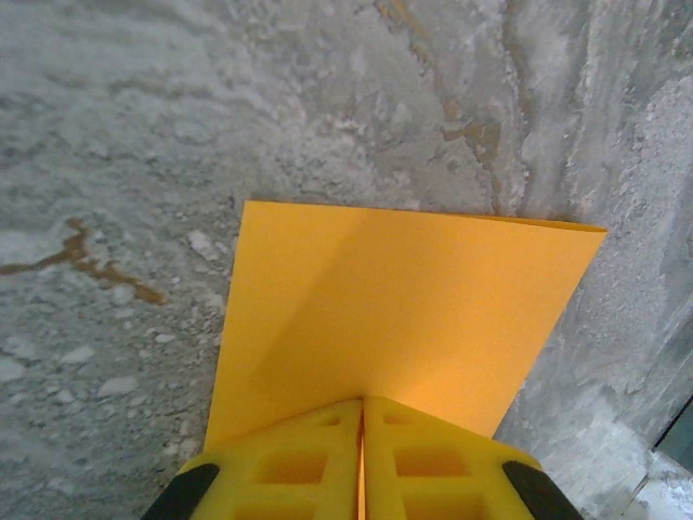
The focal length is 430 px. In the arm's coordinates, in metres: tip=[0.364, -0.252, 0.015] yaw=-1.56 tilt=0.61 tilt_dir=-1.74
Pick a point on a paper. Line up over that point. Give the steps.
Paper: pixel (427, 311)
Spot straight below the gripper: (357, 419)
Gap right in the image ~ 0.016 m
Gap up in the image ~ 0.024 m
Image right, in the arm's axes = (cos(yaw), sin(yaw)) = (cos(-1.56), sin(-1.56)) = (0.011, -1.000)
Image up, in the arm's axes = (-sin(yaw), cos(yaw)) = (1.000, 0.011)
Move = gap right * image right + gap up * image up = 0.016 * (0.011, -1.000) + 0.024 * (1.000, 0.011) = (0.024, -0.016) m
Goal = tip + move = (0.364, -0.252) + (0.024, -0.016) = (0.388, -0.268) m
Length of the move = sqrt(0.024**2 + (-0.016)**2) = 0.029 m
Lined up to begin with (within 0.02 m)? 0.029 >= 0.02, so no
